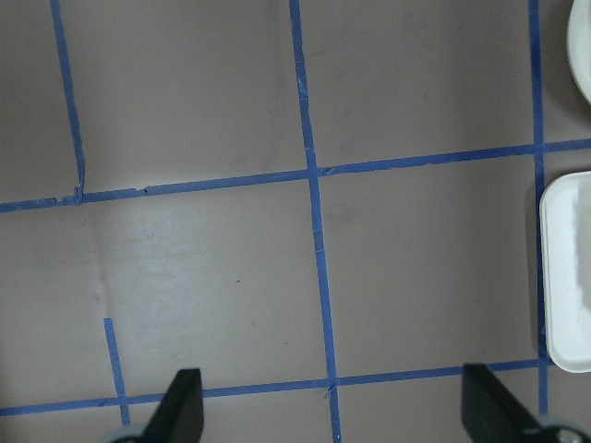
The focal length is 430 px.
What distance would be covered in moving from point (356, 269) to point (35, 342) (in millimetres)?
377

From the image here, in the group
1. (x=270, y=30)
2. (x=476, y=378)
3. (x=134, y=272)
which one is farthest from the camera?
(x=134, y=272)

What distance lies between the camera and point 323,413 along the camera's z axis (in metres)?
0.50

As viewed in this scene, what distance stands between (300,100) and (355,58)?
0.07m

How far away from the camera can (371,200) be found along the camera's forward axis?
0.46m

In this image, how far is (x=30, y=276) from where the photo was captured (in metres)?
0.48

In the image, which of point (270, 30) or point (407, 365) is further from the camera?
point (407, 365)

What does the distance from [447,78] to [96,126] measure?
0.37 metres

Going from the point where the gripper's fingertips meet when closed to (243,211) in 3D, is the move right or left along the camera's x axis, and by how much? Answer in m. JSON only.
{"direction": "left", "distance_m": 0.070}

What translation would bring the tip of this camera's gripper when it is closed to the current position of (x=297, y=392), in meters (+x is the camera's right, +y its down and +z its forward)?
(-0.011, 0.140, 0.335)

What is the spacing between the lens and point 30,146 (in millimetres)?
458

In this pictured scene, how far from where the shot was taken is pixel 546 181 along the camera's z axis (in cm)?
45.4

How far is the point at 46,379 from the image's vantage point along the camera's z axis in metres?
0.50

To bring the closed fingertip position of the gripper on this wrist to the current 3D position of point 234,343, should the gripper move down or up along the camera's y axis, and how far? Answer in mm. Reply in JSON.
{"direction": "down", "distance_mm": 81}

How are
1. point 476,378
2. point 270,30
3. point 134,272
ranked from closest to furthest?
point 476,378 → point 270,30 → point 134,272

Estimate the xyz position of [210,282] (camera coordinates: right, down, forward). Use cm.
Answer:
(-9.7, 6.8, 47.7)

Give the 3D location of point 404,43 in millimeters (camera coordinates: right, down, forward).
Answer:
(109, -181, 436)

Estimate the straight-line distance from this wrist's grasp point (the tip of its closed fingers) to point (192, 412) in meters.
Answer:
0.05

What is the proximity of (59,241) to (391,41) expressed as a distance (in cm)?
41.4

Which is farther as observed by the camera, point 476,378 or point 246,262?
point 246,262

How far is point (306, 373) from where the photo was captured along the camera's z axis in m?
0.49

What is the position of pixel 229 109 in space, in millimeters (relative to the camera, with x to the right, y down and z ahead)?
(-71, -117, 449)

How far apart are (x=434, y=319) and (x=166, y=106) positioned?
37.1cm

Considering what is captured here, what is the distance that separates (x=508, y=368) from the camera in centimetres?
48.6

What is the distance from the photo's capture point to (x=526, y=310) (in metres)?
0.47

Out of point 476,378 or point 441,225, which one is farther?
point 441,225

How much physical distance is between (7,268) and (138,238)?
0.15m
